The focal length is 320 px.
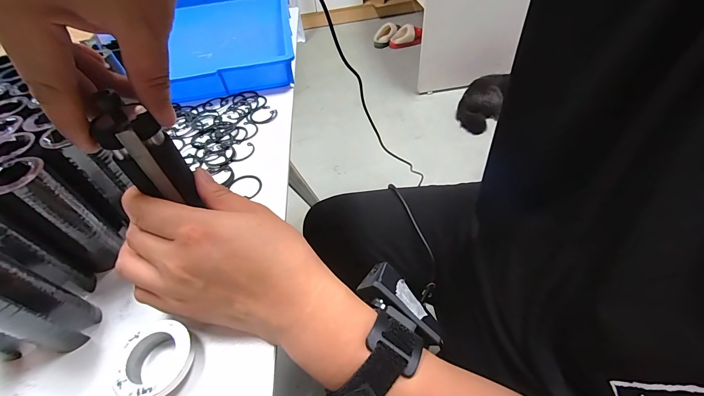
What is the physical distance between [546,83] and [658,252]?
128 millimetres

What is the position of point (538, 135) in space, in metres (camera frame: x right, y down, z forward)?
(0.141, -0.047, 0.240)

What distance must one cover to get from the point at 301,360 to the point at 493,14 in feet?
5.24

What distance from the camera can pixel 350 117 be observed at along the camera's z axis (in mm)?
1549

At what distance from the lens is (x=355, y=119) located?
1535 millimetres

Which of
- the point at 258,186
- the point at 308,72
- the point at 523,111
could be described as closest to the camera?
the point at 523,111

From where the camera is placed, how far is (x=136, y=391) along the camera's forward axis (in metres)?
0.20

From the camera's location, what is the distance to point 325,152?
144.1 centimetres

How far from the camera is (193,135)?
0.40 meters

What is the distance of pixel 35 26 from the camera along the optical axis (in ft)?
0.45

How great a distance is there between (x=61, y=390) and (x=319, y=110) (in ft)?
4.91

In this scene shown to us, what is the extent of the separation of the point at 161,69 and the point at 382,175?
1.16 metres

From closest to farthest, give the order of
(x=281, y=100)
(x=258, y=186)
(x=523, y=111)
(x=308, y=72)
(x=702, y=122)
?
(x=702, y=122) → (x=523, y=111) → (x=258, y=186) → (x=281, y=100) → (x=308, y=72)

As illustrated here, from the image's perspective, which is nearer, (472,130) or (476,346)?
(476,346)

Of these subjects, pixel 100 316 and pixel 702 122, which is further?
pixel 100 316

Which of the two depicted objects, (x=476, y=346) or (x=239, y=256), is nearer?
(x=239, y=256)

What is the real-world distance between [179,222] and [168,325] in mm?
82

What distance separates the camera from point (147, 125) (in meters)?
0.20

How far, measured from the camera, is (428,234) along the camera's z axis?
45.9 centimetres

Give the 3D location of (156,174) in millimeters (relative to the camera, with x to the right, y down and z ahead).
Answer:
(-129, -16, 212)

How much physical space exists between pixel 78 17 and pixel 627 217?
306mm

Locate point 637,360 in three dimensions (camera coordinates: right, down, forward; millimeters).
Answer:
(161, 92, 180)

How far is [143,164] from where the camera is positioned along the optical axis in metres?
0.20
